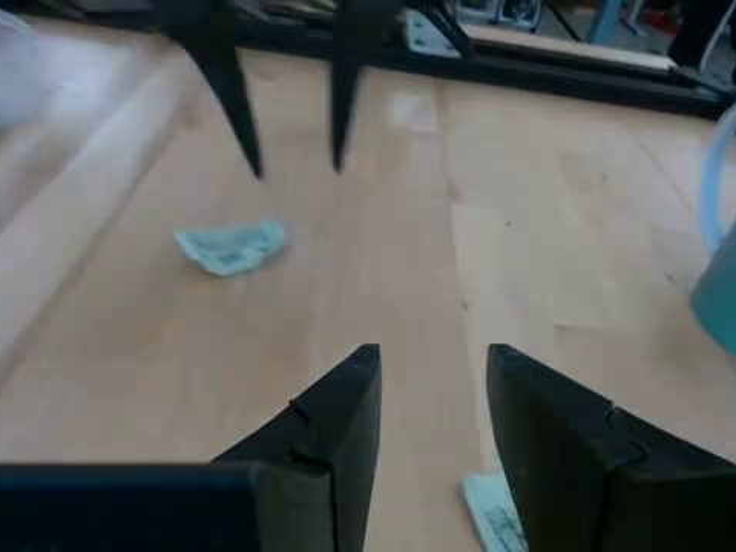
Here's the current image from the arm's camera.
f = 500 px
If someone looks at a mirrored copy of this photo, which side, right or left, should they search for the pale green packet at (230,250)?
[A] right
[B] left
Answer: [A] right
If the image were rotated by two quarter turns, would the pale green packet at (230,250) sit on the right or left?
[A] left
[B] right
Answer: [B] right
